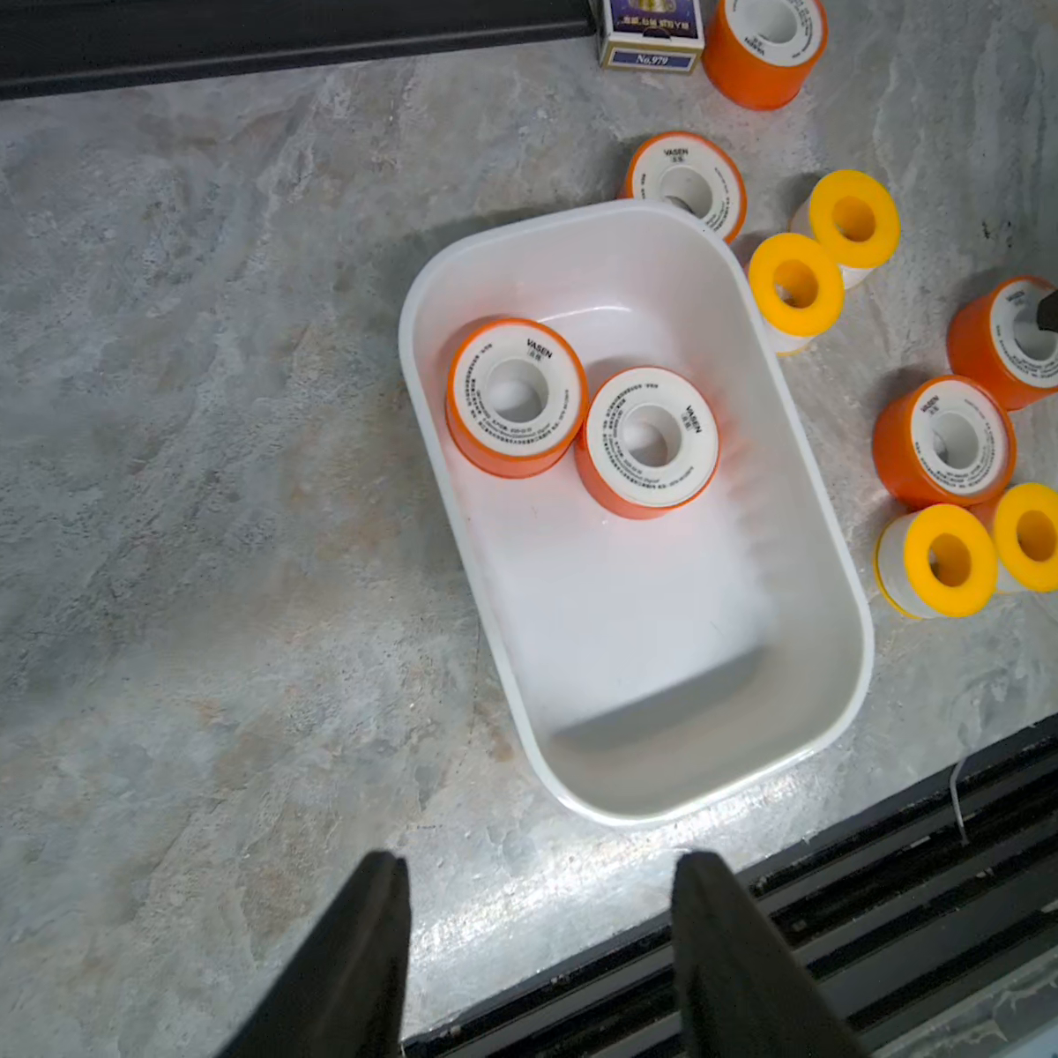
Moving the orange plastic spool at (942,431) over to the shallow white plastic storage box at (678,637) requires a horizontal shift in the frame to the left.
Vertical direction in the photo, the shallow white plastic storage box at (678,637) to the orange plastic spool: up.
